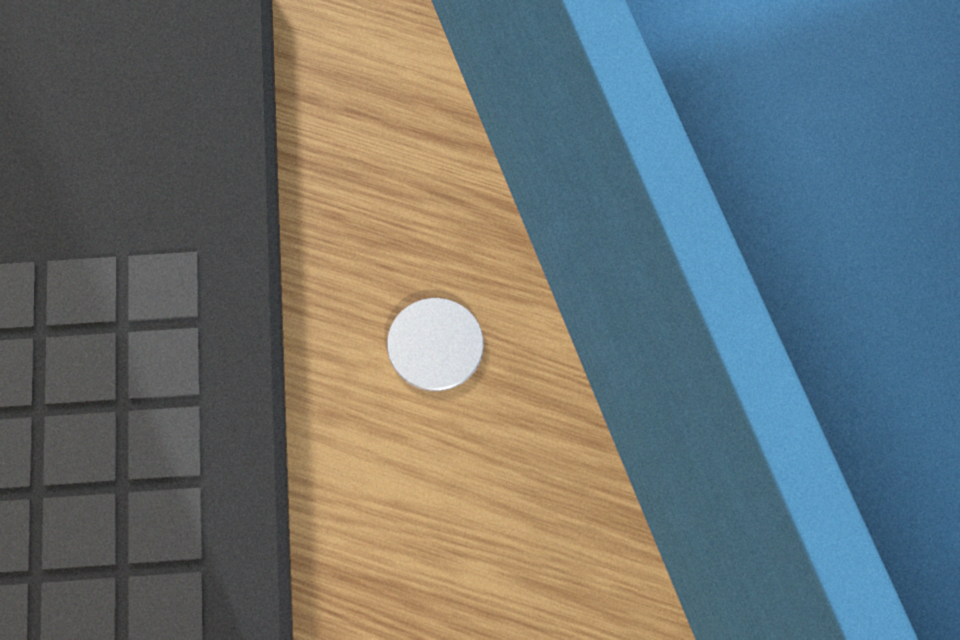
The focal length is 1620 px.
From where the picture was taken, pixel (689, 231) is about 27.0 cm away.
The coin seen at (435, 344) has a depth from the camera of 38.7 cm.
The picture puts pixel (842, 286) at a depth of 39.2 cm.
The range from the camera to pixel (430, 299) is 39.1 cm.
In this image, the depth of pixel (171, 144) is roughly 39.3 cm.
